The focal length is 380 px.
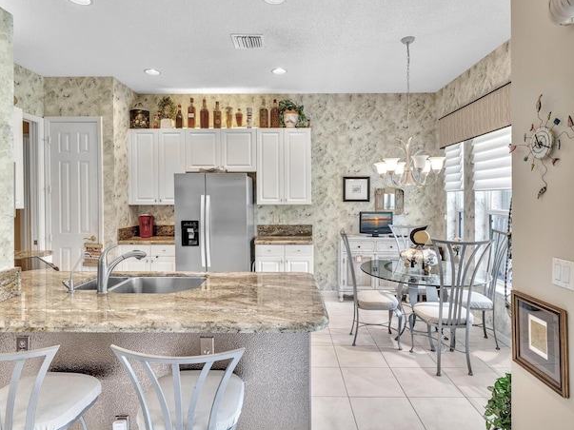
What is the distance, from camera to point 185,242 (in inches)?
173

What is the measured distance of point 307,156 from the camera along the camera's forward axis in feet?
16.0

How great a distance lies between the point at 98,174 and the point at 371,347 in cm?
358

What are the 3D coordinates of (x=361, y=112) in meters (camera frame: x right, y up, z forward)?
(1.02, 1.41, 5.16)

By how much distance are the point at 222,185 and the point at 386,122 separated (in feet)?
8.04

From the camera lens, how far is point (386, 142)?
17.0ft

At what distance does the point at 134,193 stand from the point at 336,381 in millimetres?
3470

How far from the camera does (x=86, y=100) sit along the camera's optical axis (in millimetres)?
4443

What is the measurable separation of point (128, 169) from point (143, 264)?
4.09ft

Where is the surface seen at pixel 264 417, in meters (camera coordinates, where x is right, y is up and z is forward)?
(-0.10, -0.92, 1.72)

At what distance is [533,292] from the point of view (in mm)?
1522

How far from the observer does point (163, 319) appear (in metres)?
1.50

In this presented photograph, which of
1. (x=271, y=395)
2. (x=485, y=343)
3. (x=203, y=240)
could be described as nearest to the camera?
(x=271, y=395)

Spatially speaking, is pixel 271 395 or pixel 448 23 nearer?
pixel 271 395

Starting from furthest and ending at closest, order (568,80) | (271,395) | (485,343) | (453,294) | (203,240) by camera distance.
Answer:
(203,240) > (485,343) > (453,294) > (271,395) > (568,80)

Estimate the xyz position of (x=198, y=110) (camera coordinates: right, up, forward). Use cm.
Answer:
(-120, 142, 512)

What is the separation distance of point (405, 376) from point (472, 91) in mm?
3039

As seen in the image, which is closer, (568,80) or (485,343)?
(568,80)

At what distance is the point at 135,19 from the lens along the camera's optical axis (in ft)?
9.87

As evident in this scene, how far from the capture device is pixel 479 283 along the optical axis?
9.95 ft

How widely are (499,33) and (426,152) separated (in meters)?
1.97

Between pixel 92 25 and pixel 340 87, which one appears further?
pixel 340 87

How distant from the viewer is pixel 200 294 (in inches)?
74.7
